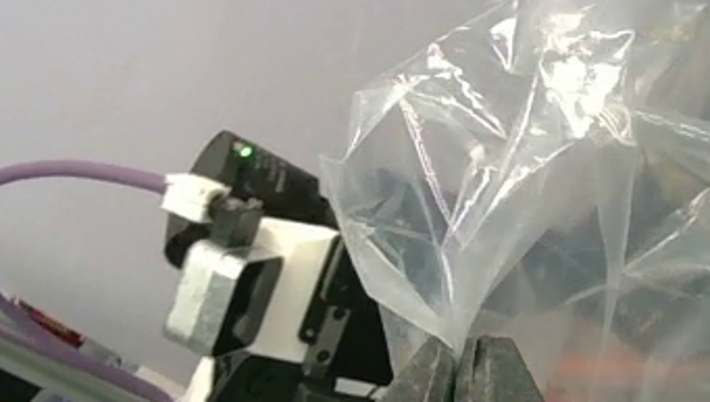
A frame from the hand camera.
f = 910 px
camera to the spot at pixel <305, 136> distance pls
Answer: Approximately 798 mm.
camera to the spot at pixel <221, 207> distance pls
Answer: Approximately 373 mm.
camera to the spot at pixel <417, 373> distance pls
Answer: Approximately 121 mm.
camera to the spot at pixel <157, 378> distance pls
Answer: Approximately 858 mm.
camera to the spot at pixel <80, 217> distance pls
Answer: Approximately 786 mm.
